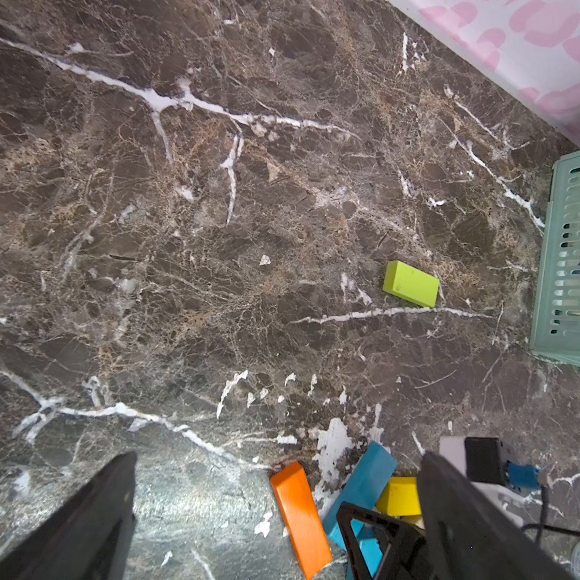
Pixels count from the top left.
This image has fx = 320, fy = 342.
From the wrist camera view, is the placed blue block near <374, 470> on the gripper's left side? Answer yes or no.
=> no
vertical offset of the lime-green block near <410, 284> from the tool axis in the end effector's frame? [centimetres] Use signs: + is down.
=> 5.7
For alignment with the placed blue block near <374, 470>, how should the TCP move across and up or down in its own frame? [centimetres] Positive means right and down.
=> [9.4, 20.2]
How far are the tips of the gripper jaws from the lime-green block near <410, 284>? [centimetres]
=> 27.8
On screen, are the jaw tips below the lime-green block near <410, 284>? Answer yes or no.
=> yes
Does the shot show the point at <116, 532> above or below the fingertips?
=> below
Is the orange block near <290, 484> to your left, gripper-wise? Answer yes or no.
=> no
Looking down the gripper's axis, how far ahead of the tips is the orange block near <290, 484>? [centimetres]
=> 11.8
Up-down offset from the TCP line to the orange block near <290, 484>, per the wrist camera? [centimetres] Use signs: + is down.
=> 18.0
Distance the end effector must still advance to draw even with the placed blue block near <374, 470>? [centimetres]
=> 14.6
